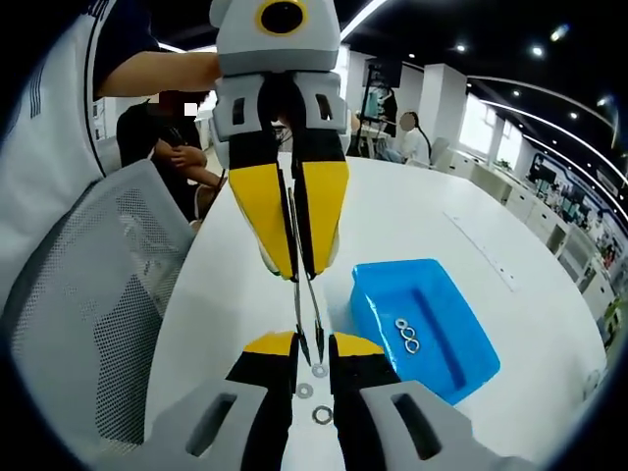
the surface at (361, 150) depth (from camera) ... 227 cm.
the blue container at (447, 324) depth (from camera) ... 20 cm.
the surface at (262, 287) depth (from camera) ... 25 cm.
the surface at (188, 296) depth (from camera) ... 22 cm.
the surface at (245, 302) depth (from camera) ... 22 cm.
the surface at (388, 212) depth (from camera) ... 44 cm.
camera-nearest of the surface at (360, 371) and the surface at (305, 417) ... The surface at (360, 371).
